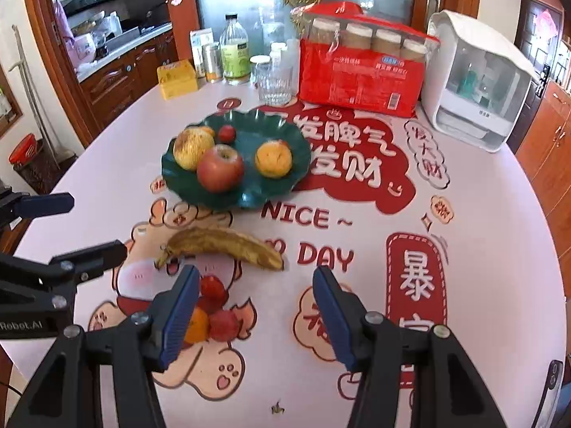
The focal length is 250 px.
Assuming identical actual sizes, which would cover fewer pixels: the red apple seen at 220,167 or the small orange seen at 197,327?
The red apple.

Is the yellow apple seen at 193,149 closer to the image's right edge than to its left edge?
No.

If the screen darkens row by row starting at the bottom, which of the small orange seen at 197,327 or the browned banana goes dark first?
The small orange.

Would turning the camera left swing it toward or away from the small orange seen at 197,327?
Toward.

